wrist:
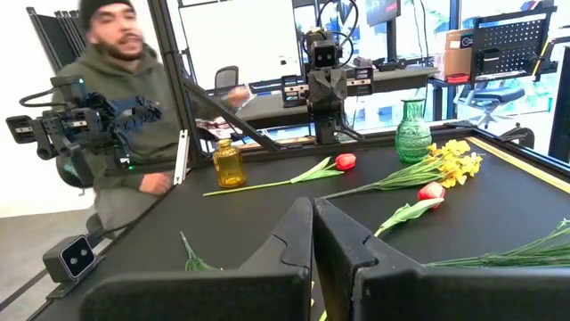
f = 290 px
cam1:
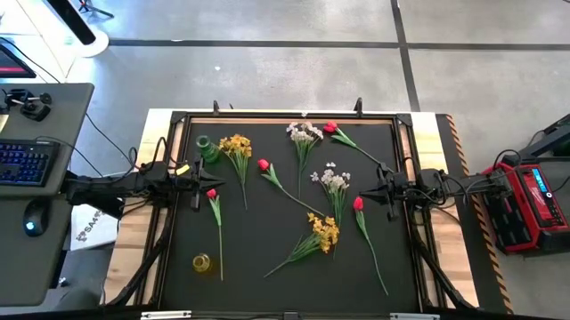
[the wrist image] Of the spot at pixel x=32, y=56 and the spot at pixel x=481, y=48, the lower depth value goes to the spot at pixel x=481, y=48.
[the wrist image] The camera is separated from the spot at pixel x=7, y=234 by 2.5 meters.
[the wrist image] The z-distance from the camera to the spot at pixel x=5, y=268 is 1.9 meters.
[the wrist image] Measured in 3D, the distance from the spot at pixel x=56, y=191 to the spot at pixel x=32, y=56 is 1.3 meters.
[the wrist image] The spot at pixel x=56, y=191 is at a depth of 2.8 meters.
